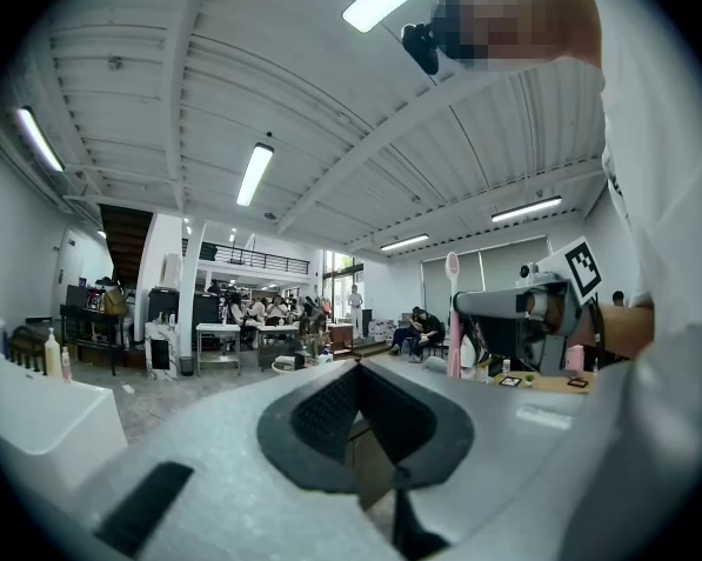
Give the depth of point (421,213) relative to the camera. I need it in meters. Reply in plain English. The camera is 3.12 meters from point (421,213).
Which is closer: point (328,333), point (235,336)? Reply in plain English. point (235,336)
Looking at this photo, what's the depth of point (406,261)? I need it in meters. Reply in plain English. 5.31 meters from the camera.
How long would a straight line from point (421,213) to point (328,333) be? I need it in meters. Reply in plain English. It's about 3.15 meters.
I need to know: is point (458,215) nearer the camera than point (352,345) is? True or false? true
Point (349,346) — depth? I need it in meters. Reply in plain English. It's roughly 4.37 meters from the lens.
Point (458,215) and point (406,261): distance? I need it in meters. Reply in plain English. I get 2.35 meters.
